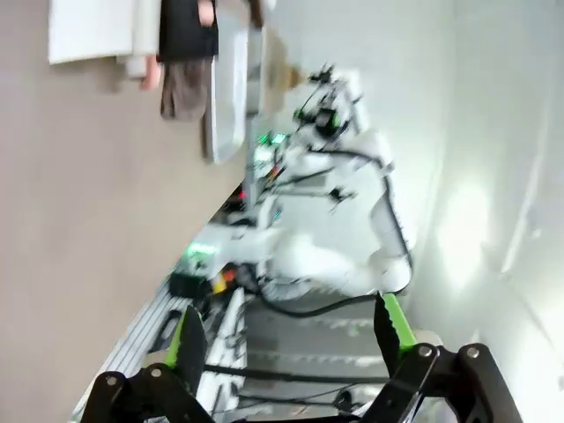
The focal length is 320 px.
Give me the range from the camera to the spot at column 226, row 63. approximately 73.5 cm
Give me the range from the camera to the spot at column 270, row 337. approximately 379.0 cm
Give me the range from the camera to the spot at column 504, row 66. approximately 194.7 cm
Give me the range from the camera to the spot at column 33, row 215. approximately 22.3 cm
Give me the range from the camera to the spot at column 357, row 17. approximately 300.3 cm
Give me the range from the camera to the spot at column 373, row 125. approximately 354.5 cm
